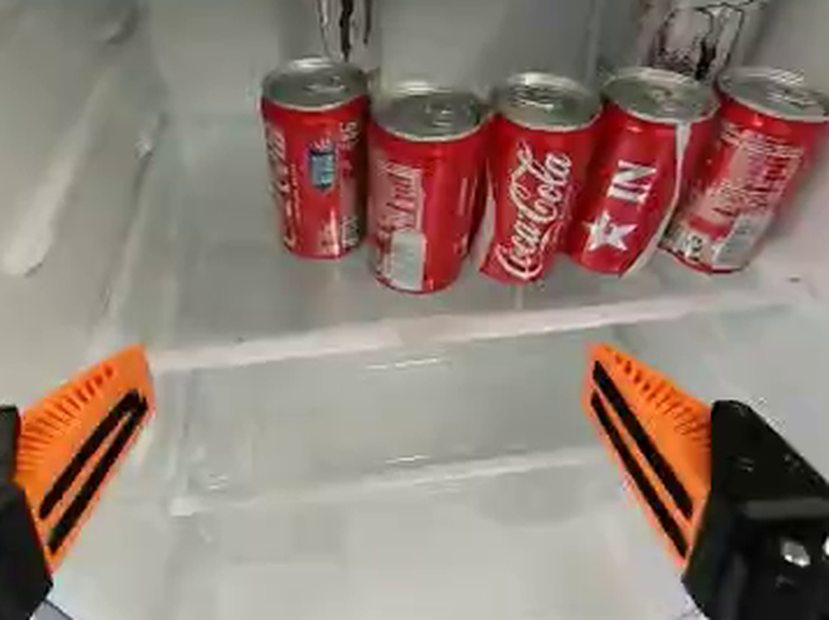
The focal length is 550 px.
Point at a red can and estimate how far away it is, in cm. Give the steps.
Location: (774, 126)
Opposite edges: (679, 256), (794, 75)
Apparent size = √((794 − 679)² + (256 − 75)²) = 214 px
Real size ≈ 10.7 cm
Depth = focal length × real size ÷ apparent size = 550 × 10.7 ÷ 214 = 27.5 cm
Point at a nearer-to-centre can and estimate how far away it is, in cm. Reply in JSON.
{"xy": [424, 137], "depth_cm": 24.6}
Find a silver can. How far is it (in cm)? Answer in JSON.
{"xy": [702, 5], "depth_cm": 28.6}
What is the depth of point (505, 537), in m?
0.55
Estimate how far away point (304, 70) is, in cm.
29.2
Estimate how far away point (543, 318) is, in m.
0.29
